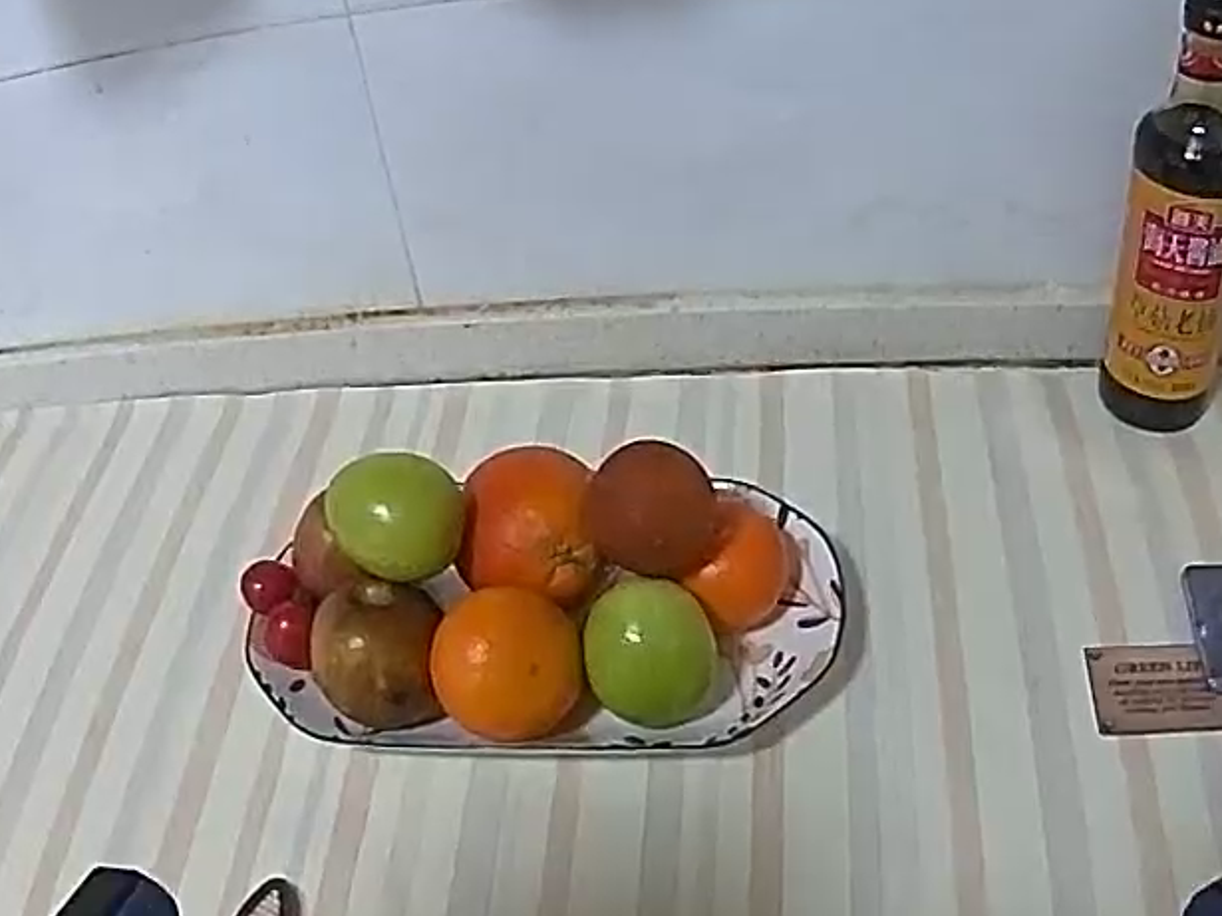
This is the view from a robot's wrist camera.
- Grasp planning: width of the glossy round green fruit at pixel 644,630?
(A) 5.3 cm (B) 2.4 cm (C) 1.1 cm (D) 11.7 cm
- (A)
